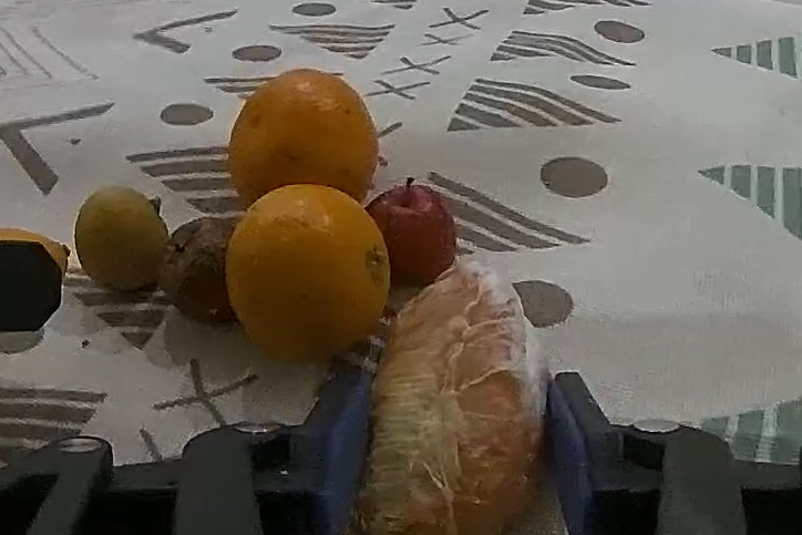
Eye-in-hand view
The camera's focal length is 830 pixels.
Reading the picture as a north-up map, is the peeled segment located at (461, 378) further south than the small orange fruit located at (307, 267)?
yes
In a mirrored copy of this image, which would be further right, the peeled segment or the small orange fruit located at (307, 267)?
the small orange fruit
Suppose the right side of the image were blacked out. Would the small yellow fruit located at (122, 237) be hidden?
no
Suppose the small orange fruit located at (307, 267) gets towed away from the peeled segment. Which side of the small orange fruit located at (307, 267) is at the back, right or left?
right
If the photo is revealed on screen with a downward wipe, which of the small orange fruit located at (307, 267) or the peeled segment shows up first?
the small orange fruit
